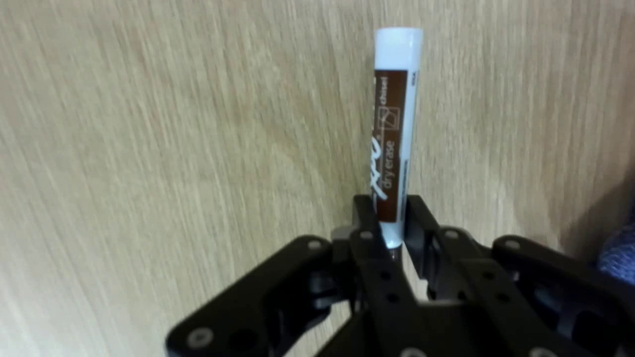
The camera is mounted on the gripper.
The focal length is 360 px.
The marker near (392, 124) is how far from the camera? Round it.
~14 centimetres.
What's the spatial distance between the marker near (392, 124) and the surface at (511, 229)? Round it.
~10 centimetres.
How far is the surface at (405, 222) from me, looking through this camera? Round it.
~16 centimetres.
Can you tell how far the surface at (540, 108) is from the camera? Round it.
~17 centimetres.
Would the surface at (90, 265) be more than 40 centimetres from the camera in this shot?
Nope.
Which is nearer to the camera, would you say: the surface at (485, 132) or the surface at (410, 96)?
The surface at (410, 96).
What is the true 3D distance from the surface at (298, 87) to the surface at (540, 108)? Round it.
~11 centimetres.
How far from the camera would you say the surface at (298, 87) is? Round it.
~17 centimetres.
